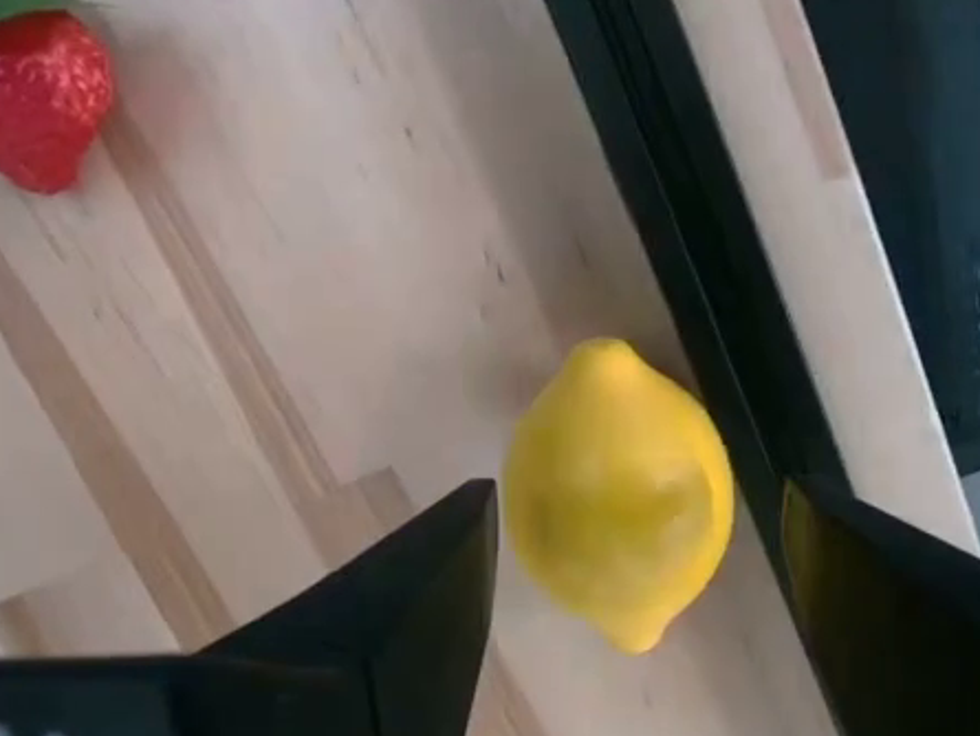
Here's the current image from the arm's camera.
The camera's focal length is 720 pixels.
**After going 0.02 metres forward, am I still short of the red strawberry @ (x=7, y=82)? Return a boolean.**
True

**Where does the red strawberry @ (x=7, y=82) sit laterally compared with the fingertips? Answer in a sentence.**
Lining my fingers up with the red strawberry @ (x=7, y=82) takes a sideways move of 112 millimetres left.

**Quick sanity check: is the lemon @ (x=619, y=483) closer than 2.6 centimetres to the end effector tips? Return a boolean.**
True

